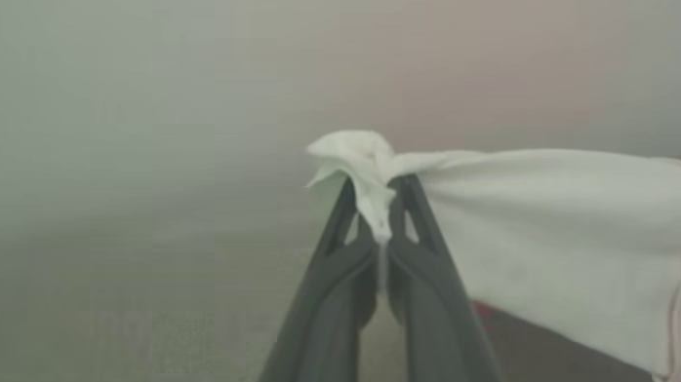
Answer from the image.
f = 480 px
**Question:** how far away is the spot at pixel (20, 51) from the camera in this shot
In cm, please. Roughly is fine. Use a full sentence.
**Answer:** By my estimate, the spot at pixel (20, 51) is 43 cm from the camera.

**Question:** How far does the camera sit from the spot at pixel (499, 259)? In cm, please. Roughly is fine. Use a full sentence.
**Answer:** Measured from the camera, the spot at pixel (499, 259) is 12 cm away.

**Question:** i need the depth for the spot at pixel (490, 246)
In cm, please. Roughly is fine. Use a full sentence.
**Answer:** The camera sees the spot at pixel (490, 246) at a depth of 12 cm.

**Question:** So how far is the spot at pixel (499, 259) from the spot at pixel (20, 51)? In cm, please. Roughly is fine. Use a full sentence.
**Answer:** Measured in 3D, the distance from the spot at pixel (499, 259) to the spot at pixel (20, 51) is 46 cm.

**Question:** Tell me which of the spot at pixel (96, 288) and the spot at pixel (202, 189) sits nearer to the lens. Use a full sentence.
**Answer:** Of the spot at pixel (96, 288) and the spot at pixel (202, 189), nearest the camera position is the spot at pixel (96, 288).

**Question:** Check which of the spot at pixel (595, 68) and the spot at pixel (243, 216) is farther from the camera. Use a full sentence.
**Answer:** Seen from the camera, of the spot at pixel (595, 68) and the spot at pixel (243, 216) the further one is the spot at pixel (243, 216).

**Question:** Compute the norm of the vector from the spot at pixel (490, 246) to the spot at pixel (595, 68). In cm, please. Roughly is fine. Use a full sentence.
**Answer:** The direct distance between the spot at pixel (490, 246) and the spot at pixel (595, 68) works out to 43 cm.

